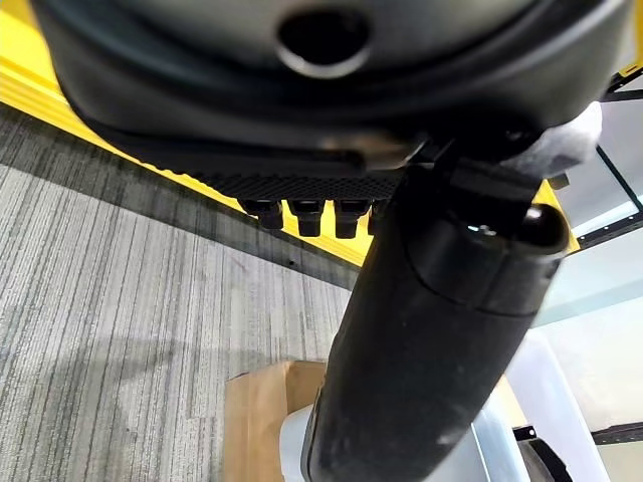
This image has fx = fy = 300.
Measured in 3D, the distance from point (220,458) to point (348,420) is twenty inches.
Measured from the camera, the farther of point (348,420) and point (476,235) is point (348,420).
Seen from the camera, of point (430,365) and point (108,172) the further one is point (108,172).
The estimated depth of point (150,275) from the camera is twenty-one inches.
Of the two, point (220,458) and point (468,185), the farther is point (220,458).
